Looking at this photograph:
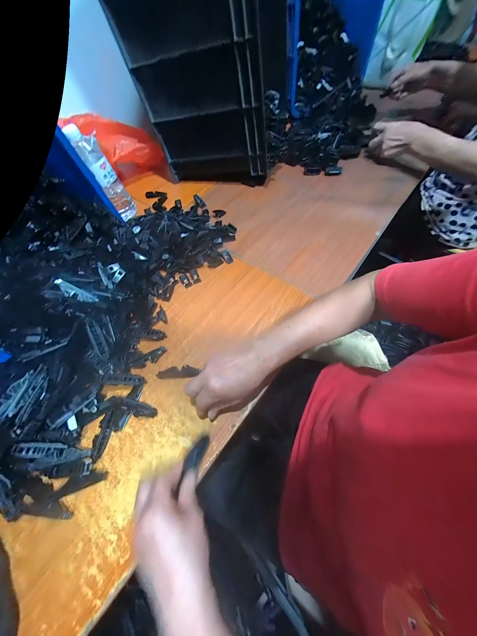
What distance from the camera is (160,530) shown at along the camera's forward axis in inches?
8.86

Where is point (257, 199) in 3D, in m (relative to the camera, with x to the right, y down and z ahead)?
(0.054, -0.344, 0.605)

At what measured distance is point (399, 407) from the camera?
227 mm

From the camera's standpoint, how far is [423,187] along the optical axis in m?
0.730

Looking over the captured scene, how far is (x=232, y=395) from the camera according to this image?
0.287m

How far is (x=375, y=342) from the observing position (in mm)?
570

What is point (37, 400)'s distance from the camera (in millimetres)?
332

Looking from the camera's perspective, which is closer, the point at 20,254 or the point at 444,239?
the point at 20,254

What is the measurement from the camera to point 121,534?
291 mm

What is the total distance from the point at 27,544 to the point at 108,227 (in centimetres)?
56.9

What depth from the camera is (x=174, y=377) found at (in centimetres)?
37.9

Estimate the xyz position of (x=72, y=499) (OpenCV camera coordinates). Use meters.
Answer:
(-0.249, 0.272, 0.313)

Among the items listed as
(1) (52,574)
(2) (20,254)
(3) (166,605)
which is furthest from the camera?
(2) (20,254)

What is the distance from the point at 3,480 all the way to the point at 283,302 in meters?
0.534

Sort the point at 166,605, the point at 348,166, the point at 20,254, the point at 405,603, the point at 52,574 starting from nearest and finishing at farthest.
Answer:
the point at 405,603, the point at 166,605, the point at 52,574, the point at 20,254, the point at 348,166

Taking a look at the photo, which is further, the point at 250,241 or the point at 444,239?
the point at 444,239

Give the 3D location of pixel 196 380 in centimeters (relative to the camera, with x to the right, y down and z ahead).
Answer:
(-6.3, 9.3, 30.8)

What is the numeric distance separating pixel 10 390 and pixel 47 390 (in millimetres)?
48

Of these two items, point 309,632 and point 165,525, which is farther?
point 309,632

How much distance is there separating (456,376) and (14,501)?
1.928ft

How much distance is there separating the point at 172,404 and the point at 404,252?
95.6 centimetres

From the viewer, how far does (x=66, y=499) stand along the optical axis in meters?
0.313

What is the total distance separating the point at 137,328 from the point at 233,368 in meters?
0.238
